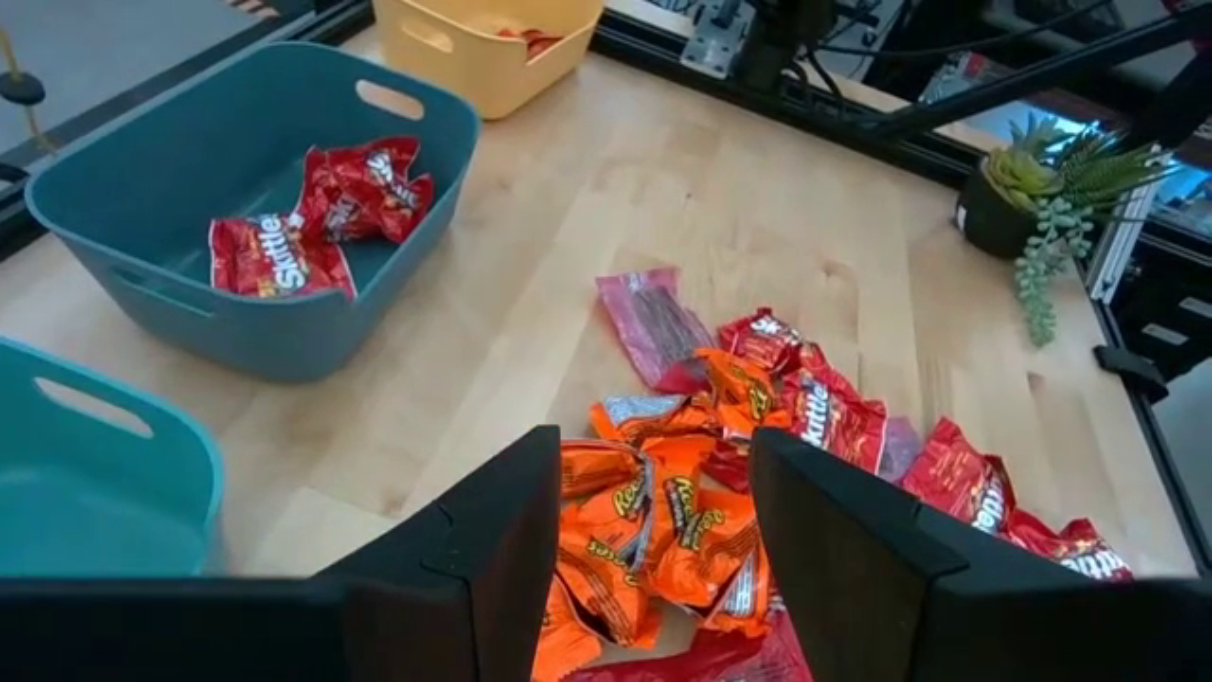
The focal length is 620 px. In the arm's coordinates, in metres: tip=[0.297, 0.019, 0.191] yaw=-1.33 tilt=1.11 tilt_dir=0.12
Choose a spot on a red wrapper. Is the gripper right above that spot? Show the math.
Red wrapper: at (957, 476)
Going straight down, the gripper lands: below the image
Gap right in the image ≈ 0.251 m
Gap up in the image ≈ 0.137 m
Image right, in the arm's axes = (cos(yaw), sin(yaw)) = (cos(-1.33), sin(-1.33)) = (0.238, -0.971)
Image up, in the arm's axes = (-sin(yaw), cos(yaw)) = (0.971, 0.238)
Move = gap right × image right + gap up × image up = 0.251 × (0.238, -0.971) + 0.137 × (0.971, 0.238) = (0.193, -0.211) m
New position = tip + move = (0.297, 0.019) + (0.193, -0.211) = (0.490, -0.192) m
Distance to move = √(0.193² + (-0.211)²) = 0.286 m
Lined up (within 0.02 m)? 0.286 ≥ 0.02, so no
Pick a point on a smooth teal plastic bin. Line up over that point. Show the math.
Smooth teal plastic bin: at (196, 160)
Going straight down, the gripper lands: below the image
Gap right in the image ≈ -0.219 m
Gap up in the image ≈ 0.248 m
Image right, in the arm's axes = (cos(yaw), sin(yaw)) = (cos(-1.33), sin(-1.33)) = (0.238, -0.971)
Image up, in the arm's axes = (-sin(yaw), cos(yaw)) = (0.971, 0.238)
Move = gap right × image right + gap up × image up = -0.219 × (0.238, -0.971) + 0.248 × (0.971, 0.238) = (0.189, 0.272) m
New position = tip + move = (0.297, 0.019) + (0.189, 0.272) = (0.486, 0.291) m
Distance to move = √(0.189² + 0.272²) = 0.331 m
Lined up to begin with (within 0.02 m)? 0.331 ≥ 0.02, so no
